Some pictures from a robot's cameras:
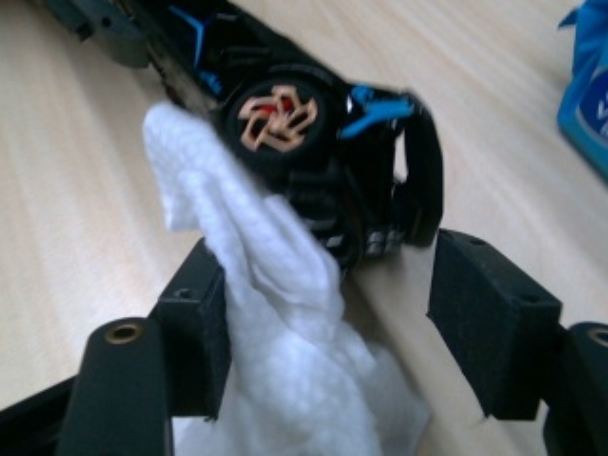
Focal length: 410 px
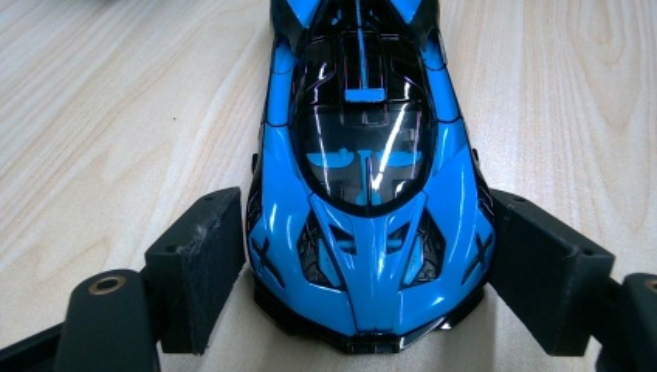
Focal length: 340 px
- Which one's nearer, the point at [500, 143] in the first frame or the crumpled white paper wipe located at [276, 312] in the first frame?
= crumpled white paper wipe located at [276, 312] in the first frame
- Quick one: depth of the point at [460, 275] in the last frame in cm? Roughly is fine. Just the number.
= 7
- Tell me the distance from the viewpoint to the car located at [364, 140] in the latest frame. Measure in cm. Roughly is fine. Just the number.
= 8
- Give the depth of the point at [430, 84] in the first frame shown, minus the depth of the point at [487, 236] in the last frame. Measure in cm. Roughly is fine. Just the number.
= 9
